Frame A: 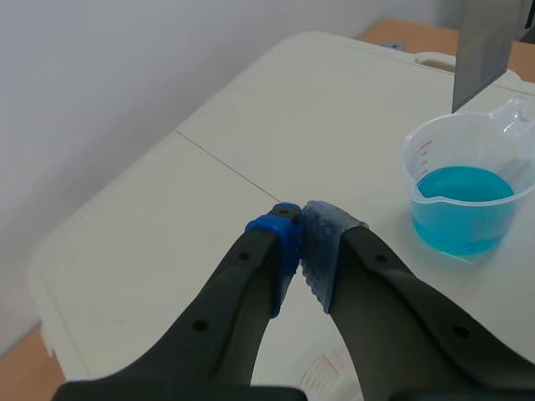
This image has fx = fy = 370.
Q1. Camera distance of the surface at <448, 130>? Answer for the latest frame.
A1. about 295 millimetres

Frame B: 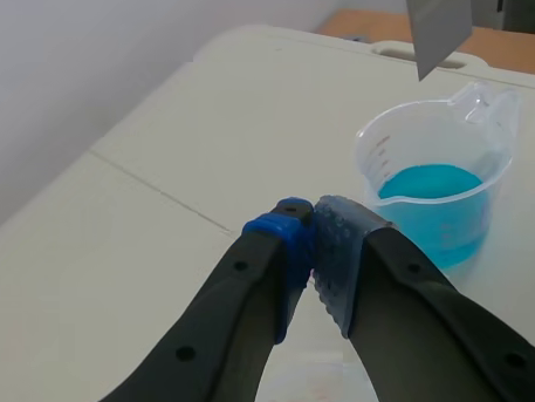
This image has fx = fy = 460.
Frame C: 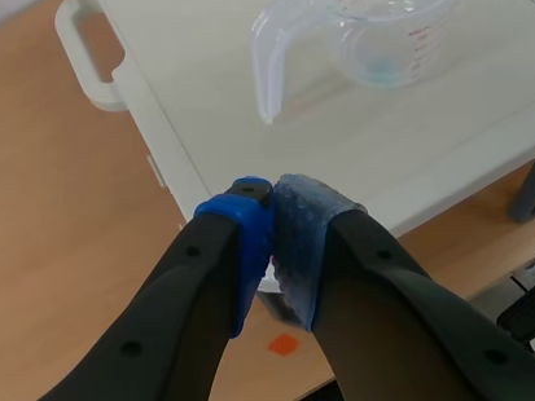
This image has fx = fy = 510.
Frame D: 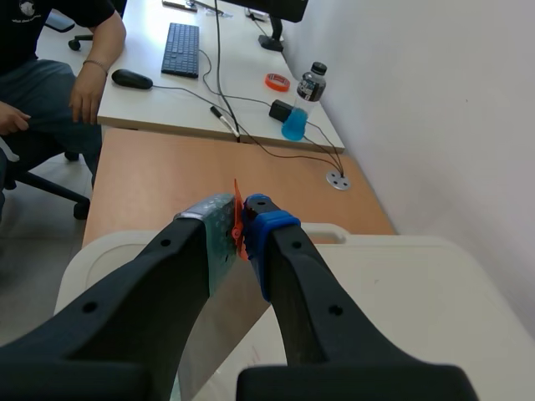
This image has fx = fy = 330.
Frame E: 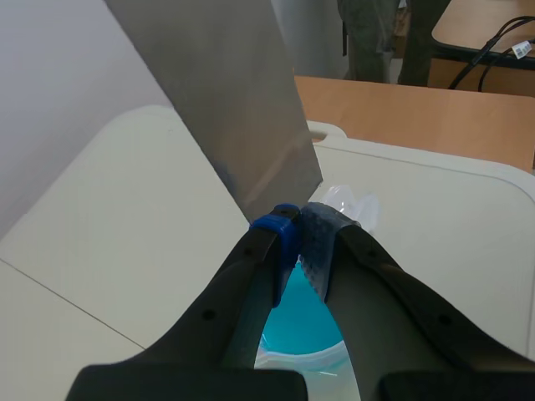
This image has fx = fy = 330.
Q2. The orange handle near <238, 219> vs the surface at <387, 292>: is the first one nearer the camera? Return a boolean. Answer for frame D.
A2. true

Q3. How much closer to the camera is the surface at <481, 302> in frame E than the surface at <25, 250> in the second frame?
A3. 223 millimetres

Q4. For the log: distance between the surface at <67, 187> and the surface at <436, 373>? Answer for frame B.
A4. about 503 millimetres

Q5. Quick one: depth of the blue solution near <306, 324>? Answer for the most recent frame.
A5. about 239 millimetres

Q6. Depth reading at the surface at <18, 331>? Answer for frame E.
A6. about 319 millimetres

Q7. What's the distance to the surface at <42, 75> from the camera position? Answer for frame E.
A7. about 514 millimetres

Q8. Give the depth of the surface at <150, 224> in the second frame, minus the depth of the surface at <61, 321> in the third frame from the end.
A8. -113 millimetres

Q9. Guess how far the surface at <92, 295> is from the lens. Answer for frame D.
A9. about 66 millimetres

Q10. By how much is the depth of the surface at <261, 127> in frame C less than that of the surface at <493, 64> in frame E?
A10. 341 millimetres

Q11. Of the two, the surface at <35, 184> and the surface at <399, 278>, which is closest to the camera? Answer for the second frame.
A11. the surface at <399, 278>

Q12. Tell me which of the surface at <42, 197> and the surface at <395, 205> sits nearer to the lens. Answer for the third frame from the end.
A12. the surface at <395, 205>

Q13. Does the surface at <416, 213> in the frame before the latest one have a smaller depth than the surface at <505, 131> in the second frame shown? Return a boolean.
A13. false

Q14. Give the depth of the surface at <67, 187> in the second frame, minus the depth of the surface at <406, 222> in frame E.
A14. 218 millimetres

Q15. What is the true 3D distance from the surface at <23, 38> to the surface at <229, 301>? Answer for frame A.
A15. about 574 millimetres

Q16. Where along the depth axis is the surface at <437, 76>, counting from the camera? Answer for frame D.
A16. about 729 millimetres

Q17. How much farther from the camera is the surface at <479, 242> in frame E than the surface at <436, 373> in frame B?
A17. 197 millimetres

